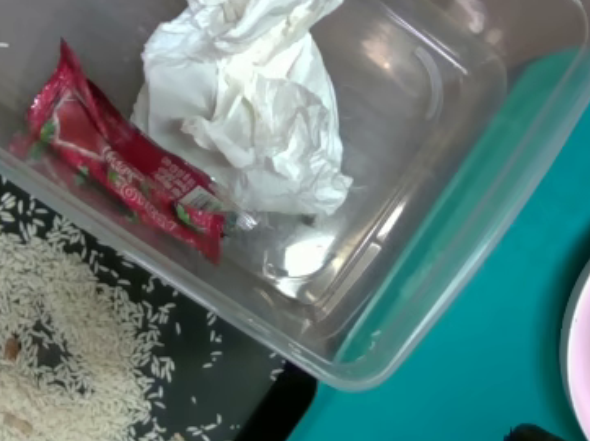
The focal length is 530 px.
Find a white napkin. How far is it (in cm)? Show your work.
Pixel: (237, 101)
Edges: (145, 72), (333, 90)
Size in pixels = √((333 − 145)² + (90 − 72)²) = 189 px
True size ≈ 9.3 cm
Depth = focal length × true size / size in pixels = 530 × 9.3 / 189 = 26.1 cm
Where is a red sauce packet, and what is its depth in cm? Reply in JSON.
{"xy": [77, 124], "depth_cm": 25.6}
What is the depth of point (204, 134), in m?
0.252
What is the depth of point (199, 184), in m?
0.268
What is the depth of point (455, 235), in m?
0.224
